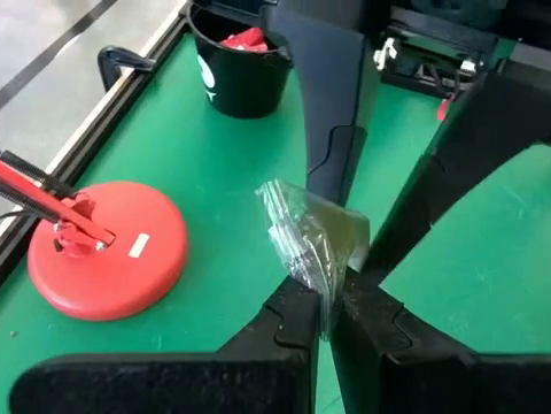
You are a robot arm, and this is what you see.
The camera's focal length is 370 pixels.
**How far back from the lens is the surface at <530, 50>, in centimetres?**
9.1 centimetres.

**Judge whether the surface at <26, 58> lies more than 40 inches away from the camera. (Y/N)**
Y

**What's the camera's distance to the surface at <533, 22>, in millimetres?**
The camera is 87 millimetres from the surface at <533, 22>.

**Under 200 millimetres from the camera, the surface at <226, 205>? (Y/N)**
N

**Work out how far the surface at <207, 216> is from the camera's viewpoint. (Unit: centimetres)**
Roughly 42.8 centimetres from the viewpoint.

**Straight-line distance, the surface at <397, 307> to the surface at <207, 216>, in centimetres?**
It comes to 36.9 centimetres.

